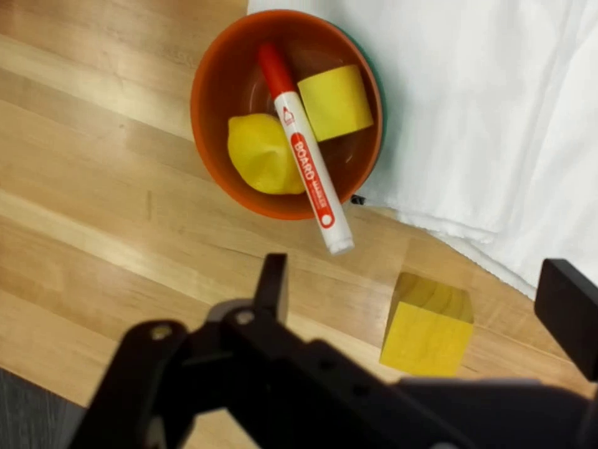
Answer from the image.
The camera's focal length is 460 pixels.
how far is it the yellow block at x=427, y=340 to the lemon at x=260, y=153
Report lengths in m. approx. 0.164 m
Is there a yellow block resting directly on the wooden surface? Yes, there is.
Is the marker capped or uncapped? The marker is capped with a red cap.
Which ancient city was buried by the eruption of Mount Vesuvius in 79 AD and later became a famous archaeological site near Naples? The city was Pompeii.
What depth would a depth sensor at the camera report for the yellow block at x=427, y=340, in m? approx. 0.299 m
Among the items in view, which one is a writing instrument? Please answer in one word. Marker
